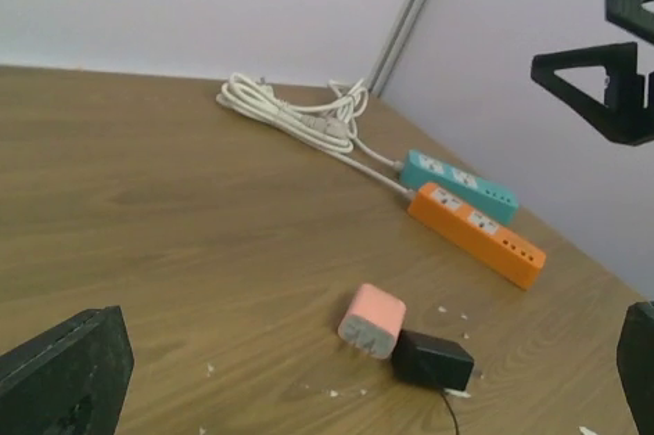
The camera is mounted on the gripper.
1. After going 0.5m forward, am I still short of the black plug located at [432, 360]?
No.
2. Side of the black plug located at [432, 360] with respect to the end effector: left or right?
Right.
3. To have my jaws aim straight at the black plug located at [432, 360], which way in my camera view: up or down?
Down.
